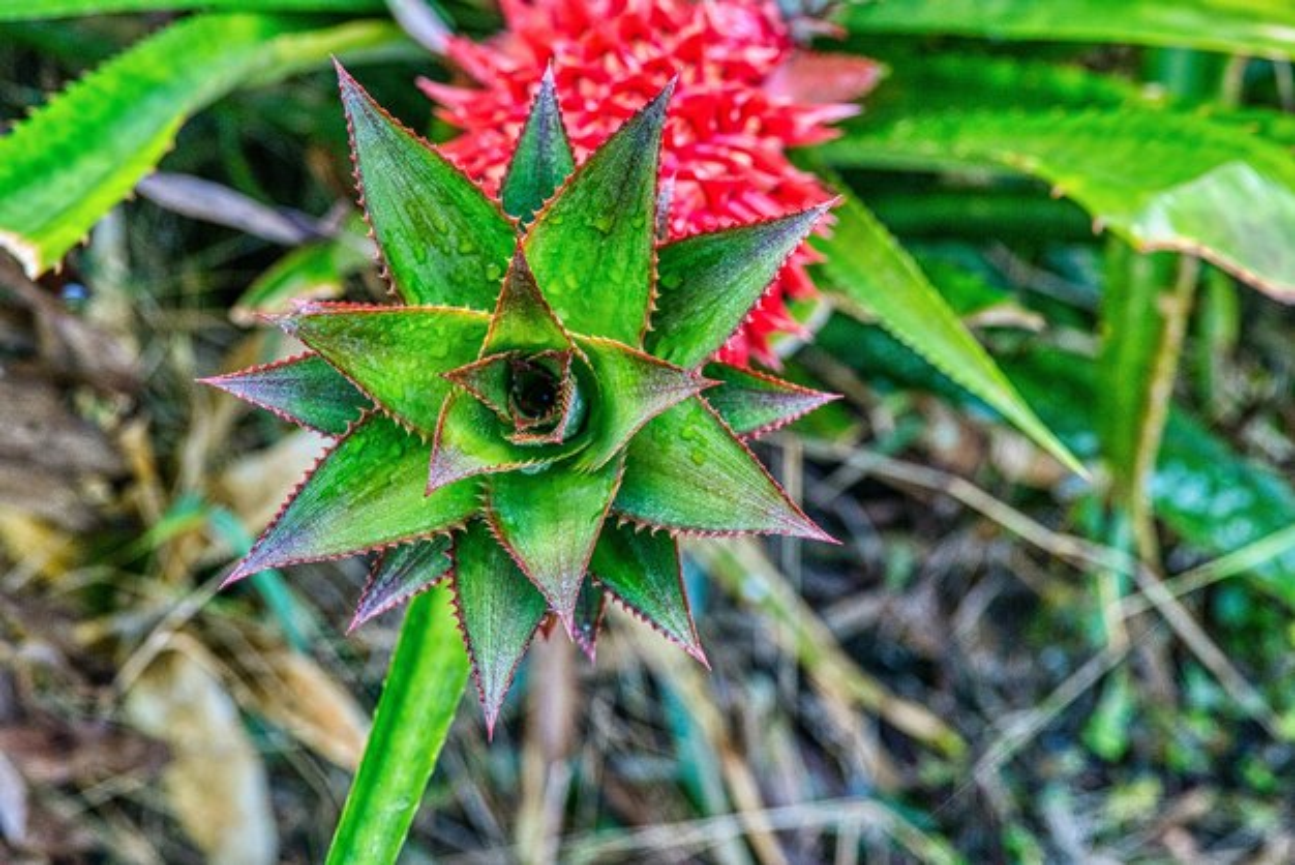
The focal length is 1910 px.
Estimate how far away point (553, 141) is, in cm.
33.7
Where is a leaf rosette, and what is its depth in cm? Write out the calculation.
Position in the image: (530, 392)
Edges: (487, 714), (660, 94)
Size in pixels = sqrt((660 - 487)^2 + (714 - 94)^2) = 644 px
Real size: about 11.0 cm
Depth = focal length * real size / size in pixels = 1910 * 11.0 / 644 = 32.6 cm
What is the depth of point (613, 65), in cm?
38.0
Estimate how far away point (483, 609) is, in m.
0.33
